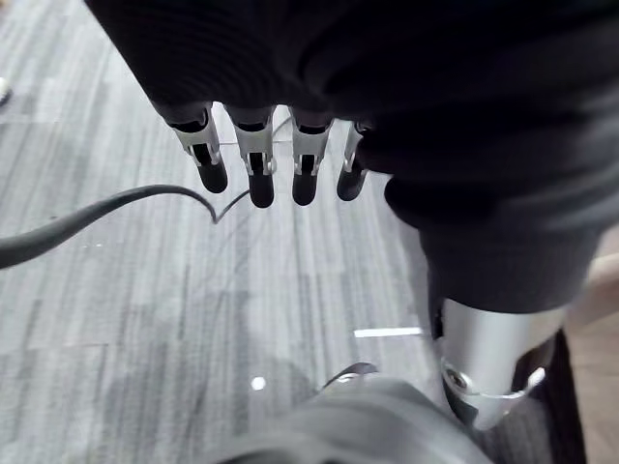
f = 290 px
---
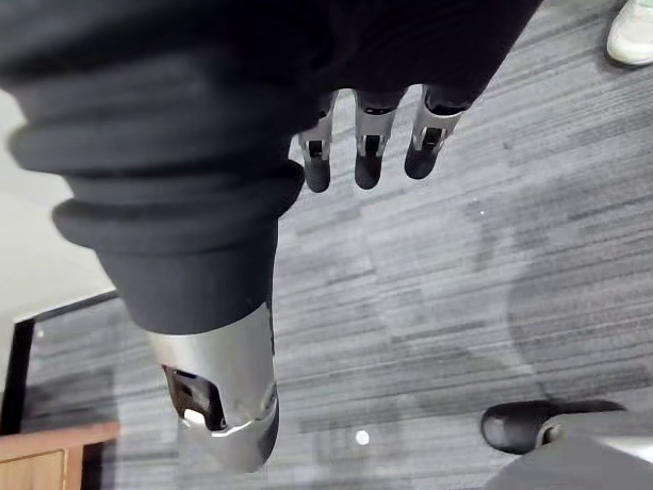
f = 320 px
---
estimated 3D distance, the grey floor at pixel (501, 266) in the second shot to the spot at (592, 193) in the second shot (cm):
18.8
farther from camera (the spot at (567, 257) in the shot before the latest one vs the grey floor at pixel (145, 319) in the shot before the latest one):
grey floor at pixel (145, 319) in the shot before the latest one
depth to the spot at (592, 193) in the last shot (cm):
54.3
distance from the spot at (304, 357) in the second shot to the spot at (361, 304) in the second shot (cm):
15.8
